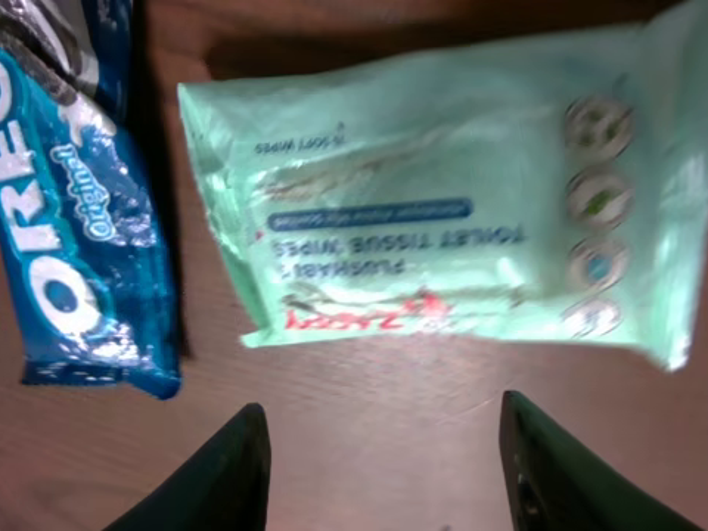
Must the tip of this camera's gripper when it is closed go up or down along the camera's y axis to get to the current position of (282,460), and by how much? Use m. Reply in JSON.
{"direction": "down", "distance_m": 0.052}

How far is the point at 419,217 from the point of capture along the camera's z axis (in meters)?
0.114

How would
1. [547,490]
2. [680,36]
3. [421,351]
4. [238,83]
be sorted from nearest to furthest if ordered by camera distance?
[547,490]
[680,36]
[238,83]
[421,351]

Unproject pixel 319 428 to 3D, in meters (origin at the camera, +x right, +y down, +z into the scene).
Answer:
(-0.014, 0.067, 0.197)

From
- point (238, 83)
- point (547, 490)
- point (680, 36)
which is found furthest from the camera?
point (238, 83)

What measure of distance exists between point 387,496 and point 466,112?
168 mm

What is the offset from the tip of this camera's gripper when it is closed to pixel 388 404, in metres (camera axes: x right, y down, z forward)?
(0.010, 0.019, 0.087)

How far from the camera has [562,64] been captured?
0.334ft

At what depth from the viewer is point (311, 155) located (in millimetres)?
115

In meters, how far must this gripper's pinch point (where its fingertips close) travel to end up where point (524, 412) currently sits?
0.031

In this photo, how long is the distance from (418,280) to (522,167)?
37 millimetres

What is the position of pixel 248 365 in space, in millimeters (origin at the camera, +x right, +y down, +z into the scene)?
(-41, 39, 191)

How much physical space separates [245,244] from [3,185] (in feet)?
0.259

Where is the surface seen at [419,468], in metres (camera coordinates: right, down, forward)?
(0.027, 0.082, 0.193)

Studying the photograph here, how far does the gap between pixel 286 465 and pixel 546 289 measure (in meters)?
0.151

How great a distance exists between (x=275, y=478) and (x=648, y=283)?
7.07 inches

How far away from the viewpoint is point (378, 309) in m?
0.126

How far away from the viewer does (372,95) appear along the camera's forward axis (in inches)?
4.34

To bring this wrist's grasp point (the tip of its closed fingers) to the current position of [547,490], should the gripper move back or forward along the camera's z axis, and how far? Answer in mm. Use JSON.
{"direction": "back", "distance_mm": 30}

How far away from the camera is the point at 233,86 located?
121 millimetres

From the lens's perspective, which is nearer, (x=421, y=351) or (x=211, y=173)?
(x=211, y=173)

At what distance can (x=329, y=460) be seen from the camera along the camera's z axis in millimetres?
205

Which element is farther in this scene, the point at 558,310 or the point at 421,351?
the point at 421,351

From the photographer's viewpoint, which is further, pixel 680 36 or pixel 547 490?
pixel 680 36

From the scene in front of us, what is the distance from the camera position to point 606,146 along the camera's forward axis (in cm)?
9.9

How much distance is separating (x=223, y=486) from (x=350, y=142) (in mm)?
77

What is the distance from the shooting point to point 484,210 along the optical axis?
0.110m
